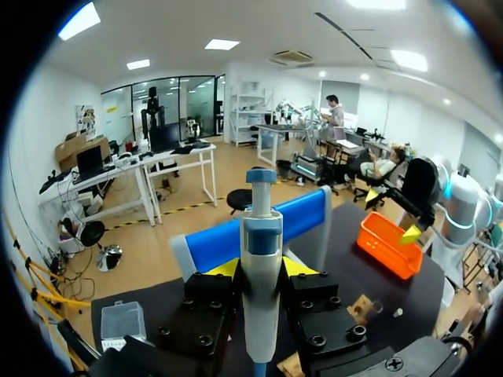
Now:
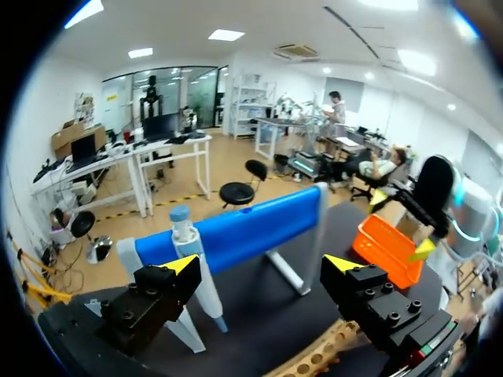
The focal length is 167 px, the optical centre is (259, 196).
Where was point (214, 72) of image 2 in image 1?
[211, 81]
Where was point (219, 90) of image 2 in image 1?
[218, 99]
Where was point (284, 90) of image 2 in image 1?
[282, 96]
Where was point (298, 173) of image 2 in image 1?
[301, 177]
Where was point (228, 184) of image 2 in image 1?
[234, 191]
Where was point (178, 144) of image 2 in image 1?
[184, 154]
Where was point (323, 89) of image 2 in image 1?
[320, 92]
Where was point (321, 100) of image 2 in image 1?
[318, 104]
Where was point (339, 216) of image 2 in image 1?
[343, 215]
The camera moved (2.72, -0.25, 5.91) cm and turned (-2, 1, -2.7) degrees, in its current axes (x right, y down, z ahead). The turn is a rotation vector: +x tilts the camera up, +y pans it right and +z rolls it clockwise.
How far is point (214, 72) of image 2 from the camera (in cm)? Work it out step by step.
Same point in image 1: (211, 81)
Lens distortion: too large to triangulate
Estimated depth ≈ 428.1 cm
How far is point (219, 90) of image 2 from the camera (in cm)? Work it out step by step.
Same point in image 1: (218, 99)
Lens distortion: too large to triangulate
Estimated depth ≈ 461.5 cm
